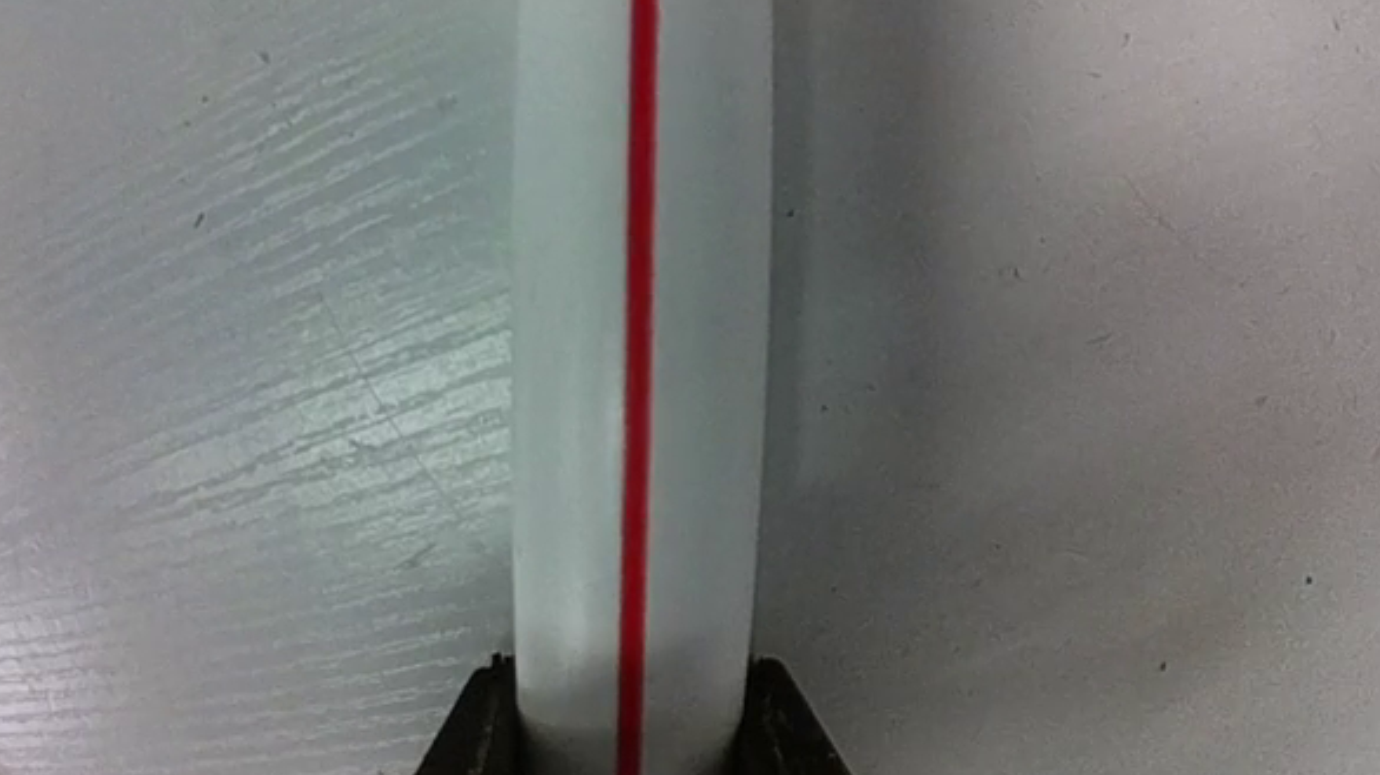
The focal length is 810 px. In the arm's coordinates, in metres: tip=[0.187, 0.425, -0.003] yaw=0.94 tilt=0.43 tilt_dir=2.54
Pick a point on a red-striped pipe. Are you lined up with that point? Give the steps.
Red-striped pipe: at (644, 109)
Spot straight below the gripper: (641, 699)
Offset right in the image: about 0.001 m
Offset up in the image: about 0.069 m
Image right, in the arm's axes = (cos(yaw), sin(yaw)) = (cos(0.94), sin(0.94)) = (0.590, 0.808)
Image up, in the arm's axes = (-sin(yaw), cos(yaw)) = (-0.808, 0.590)
Move = offset right * image right + offset up * image up = 0.001 * (0.590, 0.808) + 0.069 * (-0.808, 0.590) = (-0.055, 0.042) m
New position = tip + move = (0.187, 0.425) + (-0.055, 0.042) = (0.132, 0.467) m
Distance to move = sqrt((-0.055)^2 + 0.042^2) = 0.069 m
Lined up (within 0.02 m)? 0.069 >= 0.02, so no
